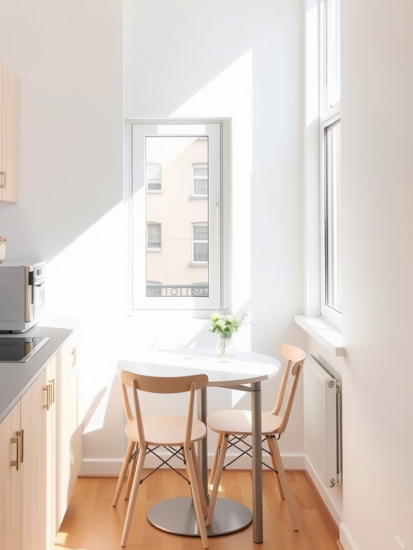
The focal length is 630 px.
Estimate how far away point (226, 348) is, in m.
3.21
